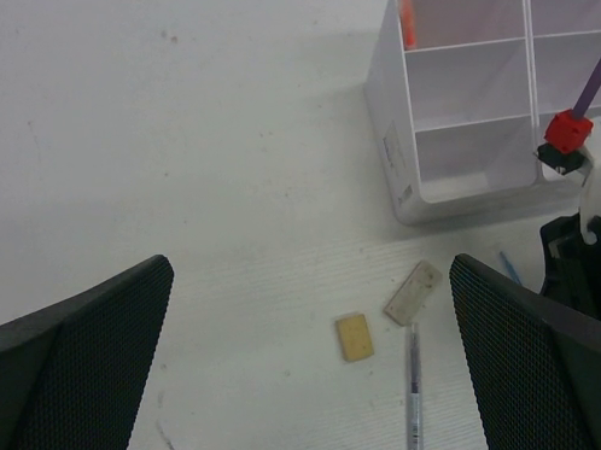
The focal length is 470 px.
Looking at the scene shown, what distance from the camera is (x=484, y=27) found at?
363mm

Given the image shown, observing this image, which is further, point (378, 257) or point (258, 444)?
point (378, 257)

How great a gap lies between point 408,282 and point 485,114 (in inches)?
6.34

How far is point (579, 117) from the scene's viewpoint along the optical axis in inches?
10.35

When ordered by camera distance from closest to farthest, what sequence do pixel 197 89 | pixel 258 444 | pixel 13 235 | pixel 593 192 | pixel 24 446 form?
1. pixel 24 446
2. pixel 593 192
3. pixel 258 444
4. pixel 13 235
5. pixel 197 89

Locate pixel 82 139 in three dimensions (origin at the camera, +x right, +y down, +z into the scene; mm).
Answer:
(-183, -73, 405)

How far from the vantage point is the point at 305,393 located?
36.2cm

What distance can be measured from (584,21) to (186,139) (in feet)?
1.153

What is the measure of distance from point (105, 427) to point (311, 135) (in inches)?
13.26

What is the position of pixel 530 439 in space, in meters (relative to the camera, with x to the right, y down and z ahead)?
(0.046, 0.043, 0.092)

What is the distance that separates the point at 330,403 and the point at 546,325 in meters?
0.300

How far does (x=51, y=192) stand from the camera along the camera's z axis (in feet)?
1.286

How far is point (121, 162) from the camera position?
40.1 centimetres

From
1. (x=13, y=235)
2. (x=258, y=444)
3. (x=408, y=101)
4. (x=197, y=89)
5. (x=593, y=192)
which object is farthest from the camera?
(x=197, y=89)

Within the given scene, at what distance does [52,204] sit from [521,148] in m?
0.374

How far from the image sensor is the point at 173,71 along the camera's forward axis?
42.6cm

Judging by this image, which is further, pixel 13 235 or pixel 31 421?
pixel 13 235

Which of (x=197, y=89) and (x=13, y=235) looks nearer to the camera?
(x=13, y=235)

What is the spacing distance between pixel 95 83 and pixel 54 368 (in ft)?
1.262

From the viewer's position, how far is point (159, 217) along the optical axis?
391 millimetres

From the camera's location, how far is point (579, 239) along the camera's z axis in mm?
275

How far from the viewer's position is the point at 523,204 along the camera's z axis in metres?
0.406

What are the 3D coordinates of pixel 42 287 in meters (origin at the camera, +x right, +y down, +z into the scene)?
(-0.197, 0.048, 0.373)
